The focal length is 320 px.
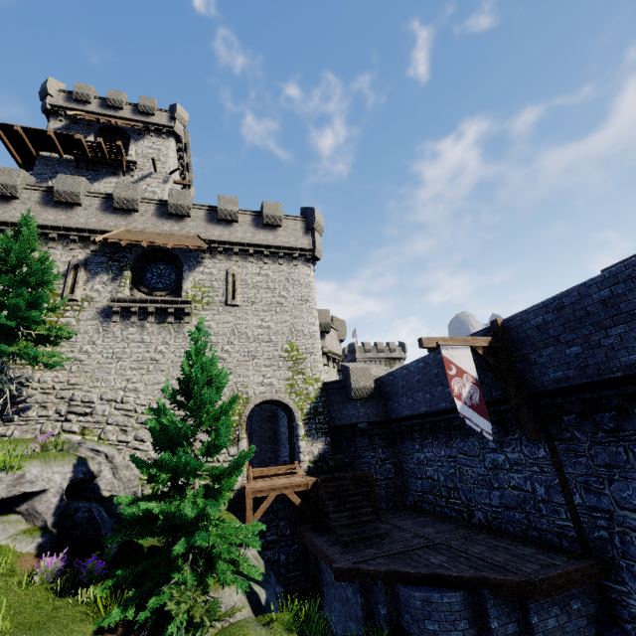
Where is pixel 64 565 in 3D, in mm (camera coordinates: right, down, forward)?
(-6849, 6688, 8578)

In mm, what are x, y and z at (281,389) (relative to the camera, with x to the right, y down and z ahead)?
(-2123, 4158, 18609)

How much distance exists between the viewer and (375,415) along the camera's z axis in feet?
59.9

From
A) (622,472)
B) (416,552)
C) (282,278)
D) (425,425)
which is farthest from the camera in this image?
(282,278)

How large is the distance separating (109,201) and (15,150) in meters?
14.3

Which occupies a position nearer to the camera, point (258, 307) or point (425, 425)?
point (425, 425)

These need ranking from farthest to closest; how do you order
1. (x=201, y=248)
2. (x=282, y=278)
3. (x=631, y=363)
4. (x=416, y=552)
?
(x=282, y=278) > (x=201, y=248) > (x=416, y=552) > (x=631, y=363)

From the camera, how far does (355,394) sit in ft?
59.2

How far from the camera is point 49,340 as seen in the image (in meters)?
14.4

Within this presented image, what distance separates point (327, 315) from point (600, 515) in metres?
19.0

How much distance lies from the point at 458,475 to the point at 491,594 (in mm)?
5844

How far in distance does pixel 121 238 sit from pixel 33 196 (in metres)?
5.86

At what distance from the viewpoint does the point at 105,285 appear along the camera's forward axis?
59.0 feet

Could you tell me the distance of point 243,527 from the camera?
9.43 metres

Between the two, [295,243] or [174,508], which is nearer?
[174,508]

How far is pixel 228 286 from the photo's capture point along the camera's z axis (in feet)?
65.4

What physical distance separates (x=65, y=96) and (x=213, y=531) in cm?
3691

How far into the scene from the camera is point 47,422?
1439cm

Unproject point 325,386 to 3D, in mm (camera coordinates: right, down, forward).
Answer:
(456, 4164, 19453)

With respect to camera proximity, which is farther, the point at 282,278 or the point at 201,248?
the point at 282,278

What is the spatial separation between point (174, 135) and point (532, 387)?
34721 mm

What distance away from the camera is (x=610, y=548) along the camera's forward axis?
8.37 meters

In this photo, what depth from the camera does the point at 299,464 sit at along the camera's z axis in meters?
17.2
